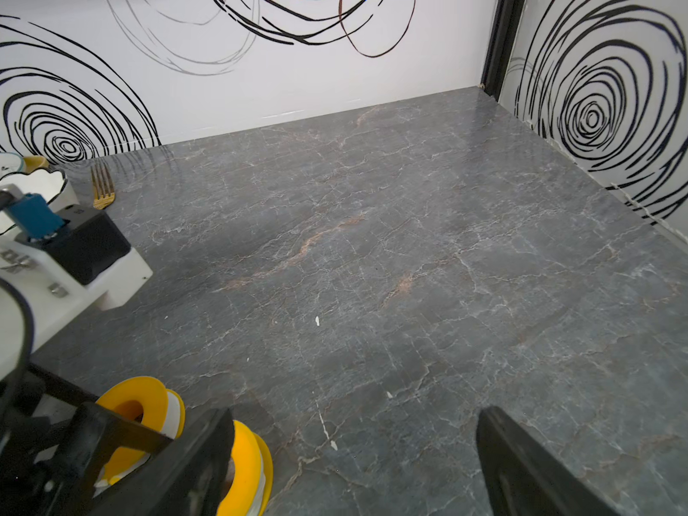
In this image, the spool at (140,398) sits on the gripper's left.
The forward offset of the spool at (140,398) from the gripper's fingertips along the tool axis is 6 cm.
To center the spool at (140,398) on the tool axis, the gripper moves 14 cm left and 7 cm down.
